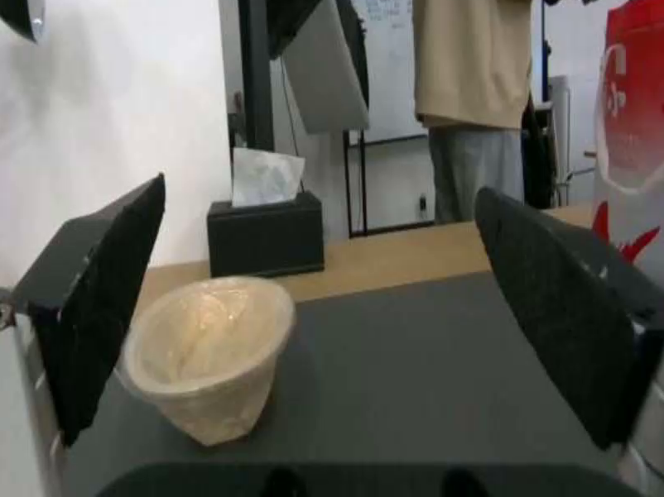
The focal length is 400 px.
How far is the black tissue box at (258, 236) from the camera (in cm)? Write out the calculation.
Physical size ≈ 19.5 cm
Edge pixels: (209, 240), (322, 232)
Apparent size = √((322 − 209)² + (240 − 232)²) = 113 px
Distance = focal length × physical size / apparent size = 400 × 19.5 / 113 = 69.0 cm
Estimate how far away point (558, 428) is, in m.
0.33
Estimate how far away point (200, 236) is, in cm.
84.5
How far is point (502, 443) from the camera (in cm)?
32.0
